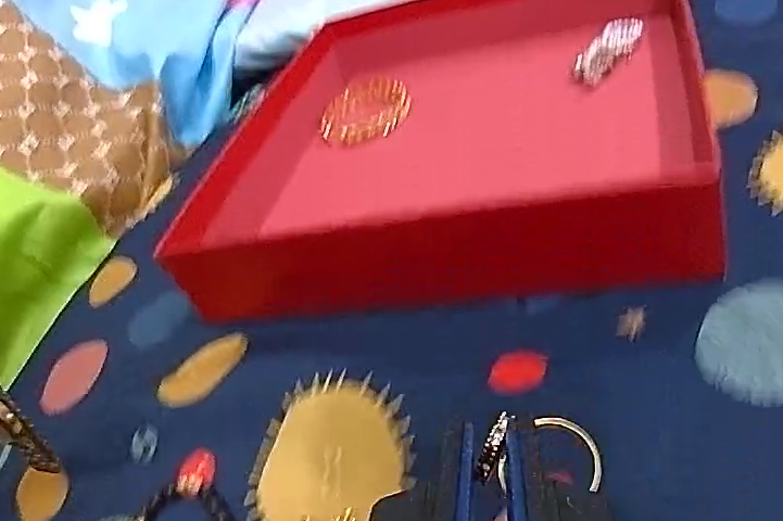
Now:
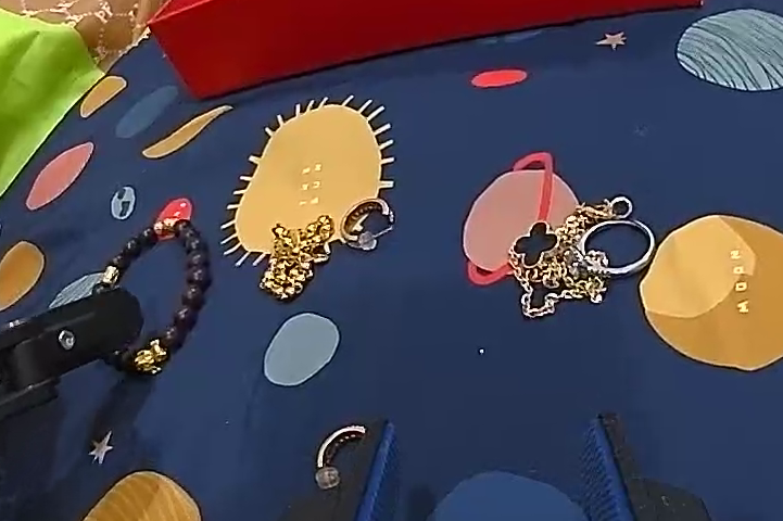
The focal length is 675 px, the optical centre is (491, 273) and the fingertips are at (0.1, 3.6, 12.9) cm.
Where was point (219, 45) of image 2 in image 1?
[232, 278]
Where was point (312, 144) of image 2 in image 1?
[332, 428]
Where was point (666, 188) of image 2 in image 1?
[680, 517]
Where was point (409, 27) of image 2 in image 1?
[428, 287]
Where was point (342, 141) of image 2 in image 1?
[363, 433]
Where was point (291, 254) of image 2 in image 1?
out of view
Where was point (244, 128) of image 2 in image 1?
[263, 382]
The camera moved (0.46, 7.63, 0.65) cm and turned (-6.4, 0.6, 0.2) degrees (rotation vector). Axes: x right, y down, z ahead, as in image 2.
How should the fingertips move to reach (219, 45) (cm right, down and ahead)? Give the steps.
Match in image 1: (232, 278)
Lens distortion: too large to triangulate
Depth ~ 27.3 cm
Right of the camera ~ -12.2 cm
Down from the camera ~ -10.3 cm
From the fingertips = (right, down, depth) - fingertips = (-12.2, -10.3, 27.3) - (0.1, 3.6, 12.9) = (-12.3, -13.9, 14.4) cm
Would closing now pinch that exact spot? no
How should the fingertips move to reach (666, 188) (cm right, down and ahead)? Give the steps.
Match in image 1: (680, 517)
Lens distortion: too large to triangulate
Depth ~ 18.5 cm
Right of the camera = (x - centre x) * depth / focal length = (666 - 491) * 18.5 / 675 = 4.8 cm
Down from the camera = (y - centre y) * depth / focal length = (188 - 273) * 18.5 / 675 = -2.3 cm
From the fingertips = (right, down, depth) - fingertips = (4.8, -2.3, 18.5) - (0.1, 3.6, 12.9) = (4.7, -5.9, 5.6) cm
Would closing now pinch that exact spot? no
